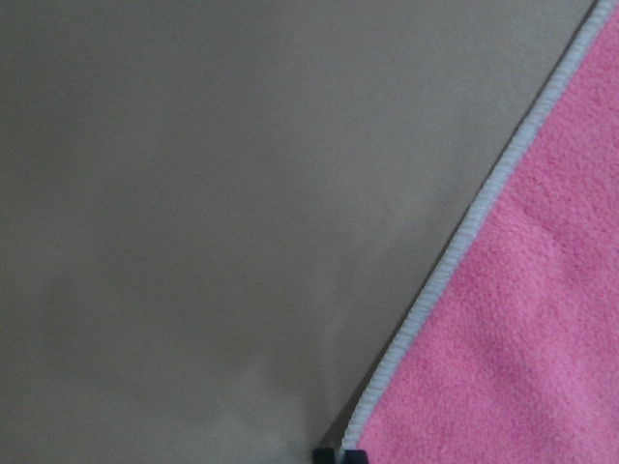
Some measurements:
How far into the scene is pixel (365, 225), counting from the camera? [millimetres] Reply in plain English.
Pixel (365, 225) is at a depth of 161 millimetres.
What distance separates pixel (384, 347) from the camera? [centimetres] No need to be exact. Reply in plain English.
Pixel (384, 347) is at a depth of 16 centimetres.
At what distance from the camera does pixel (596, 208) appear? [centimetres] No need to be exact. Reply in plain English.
Seen from the camera, pixel (596, 208) lies at a depth of 17 centimetres.
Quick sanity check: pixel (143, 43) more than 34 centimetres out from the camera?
No
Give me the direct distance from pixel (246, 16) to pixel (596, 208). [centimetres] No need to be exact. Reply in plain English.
The direct distance between pixel (246, 16) and pixel (596, 208) works out to 15 centimetres.
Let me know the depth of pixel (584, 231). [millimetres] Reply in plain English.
Pixel (584, 231) is at a depth of 170 millimetres.
